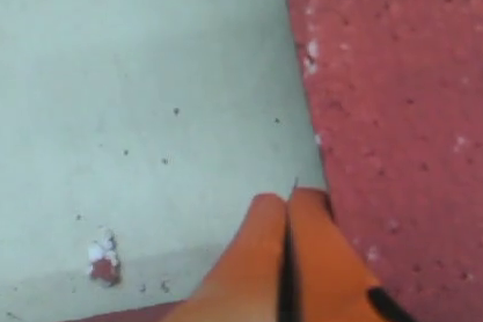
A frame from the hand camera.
left/right distance from the fingertips to the small red-and-white chip @ [103, 260]
Give it in metres.
=> For the small red-and-white chip @ [103, 260]: 0.048 m to the left.
i need the depth for the small red-and-white chip @ [103, 260]
Give it in metres.
=> It's 0.150 m away.
